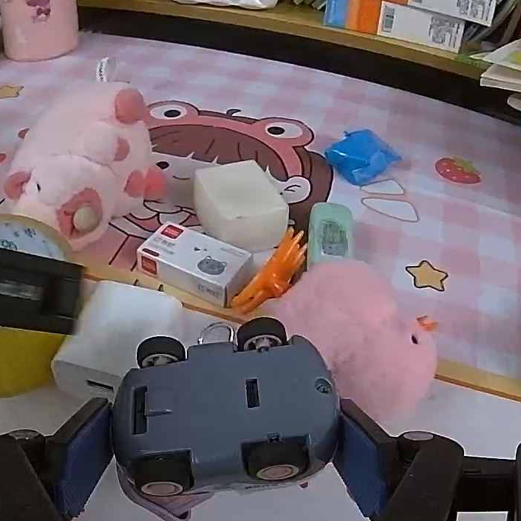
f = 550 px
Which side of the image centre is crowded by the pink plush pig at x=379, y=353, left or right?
right

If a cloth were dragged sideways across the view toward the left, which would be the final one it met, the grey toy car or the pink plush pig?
the grey toy car

